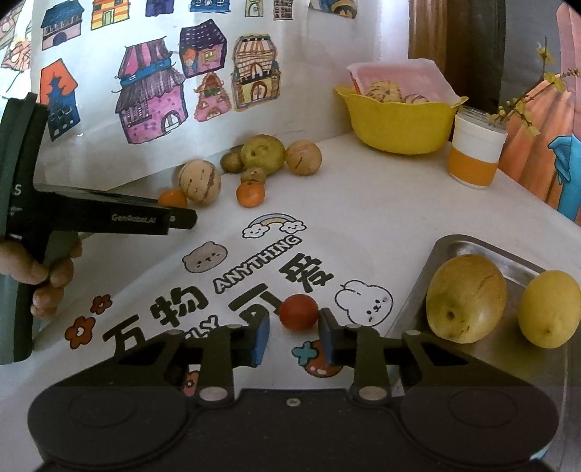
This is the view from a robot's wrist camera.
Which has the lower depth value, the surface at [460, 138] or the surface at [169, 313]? the surface at [169, 313]
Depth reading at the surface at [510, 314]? 160 millimeters
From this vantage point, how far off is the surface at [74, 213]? 119 millimeters
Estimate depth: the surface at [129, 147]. 236 millimeters
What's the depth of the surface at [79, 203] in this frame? 119 millimeters
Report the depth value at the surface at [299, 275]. 207 millimeters
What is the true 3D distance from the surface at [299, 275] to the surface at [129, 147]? 222 millimeters
